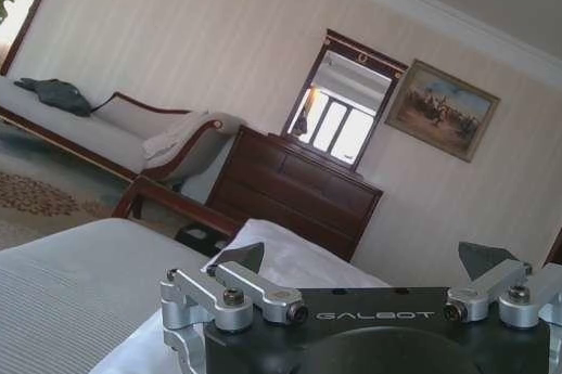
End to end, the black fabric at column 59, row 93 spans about 0.55 meters.
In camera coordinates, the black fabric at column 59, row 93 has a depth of 3.10 meters.
